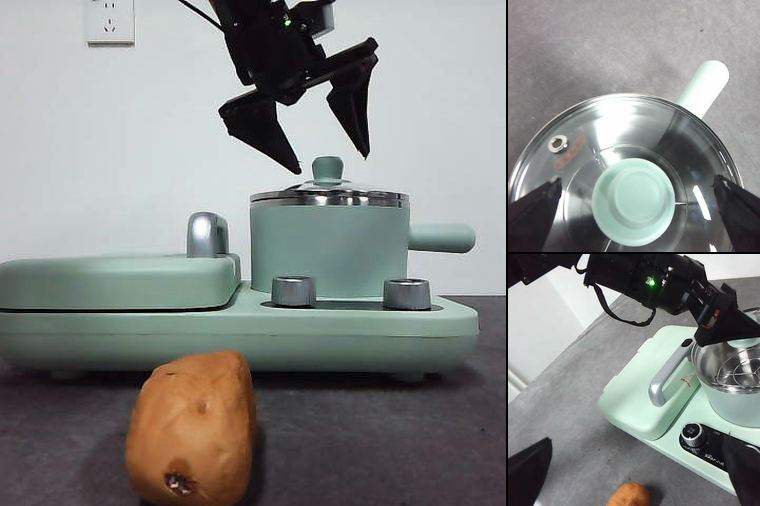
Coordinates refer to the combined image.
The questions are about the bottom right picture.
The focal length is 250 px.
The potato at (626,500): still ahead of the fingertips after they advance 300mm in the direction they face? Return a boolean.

False

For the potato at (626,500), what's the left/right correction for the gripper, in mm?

left 17

